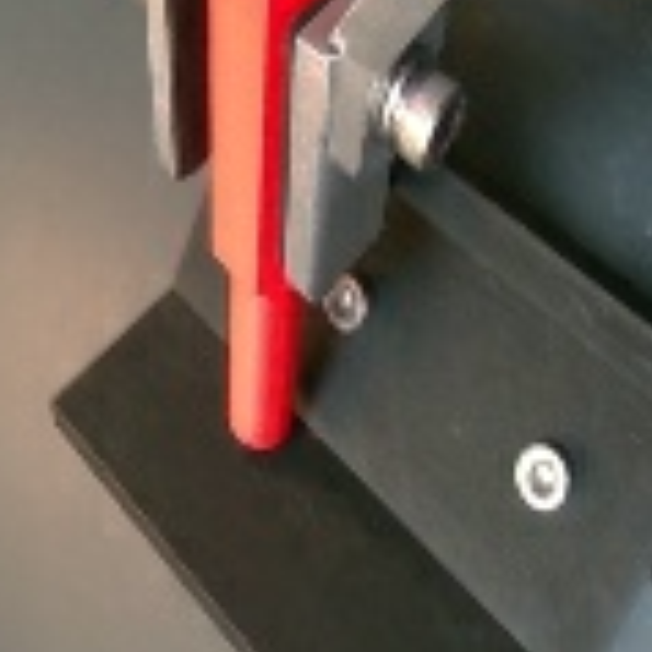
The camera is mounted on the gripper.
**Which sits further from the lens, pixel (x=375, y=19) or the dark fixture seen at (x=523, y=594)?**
The dark fixture seen at (x=523, y=594)

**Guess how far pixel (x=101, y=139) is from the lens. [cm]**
24.2 cm

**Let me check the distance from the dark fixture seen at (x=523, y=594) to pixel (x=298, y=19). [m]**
0.105 m

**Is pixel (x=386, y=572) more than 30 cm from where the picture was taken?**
No

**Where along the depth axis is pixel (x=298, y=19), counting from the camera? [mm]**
119 mm

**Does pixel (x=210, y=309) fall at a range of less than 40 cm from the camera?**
Yes

